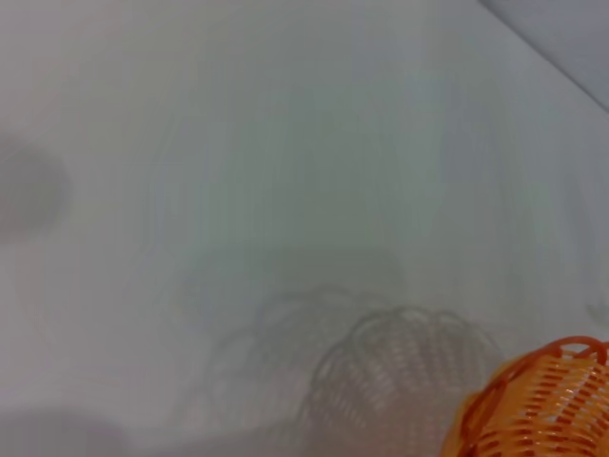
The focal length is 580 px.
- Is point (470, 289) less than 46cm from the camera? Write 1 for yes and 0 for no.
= 1
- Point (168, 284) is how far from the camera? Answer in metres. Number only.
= 0.197
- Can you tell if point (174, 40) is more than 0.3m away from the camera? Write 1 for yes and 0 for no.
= 0
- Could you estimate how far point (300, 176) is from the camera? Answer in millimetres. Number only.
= 251
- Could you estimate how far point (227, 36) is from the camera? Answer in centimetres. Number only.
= 24.3
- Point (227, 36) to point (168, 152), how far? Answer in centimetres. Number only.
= 6.5
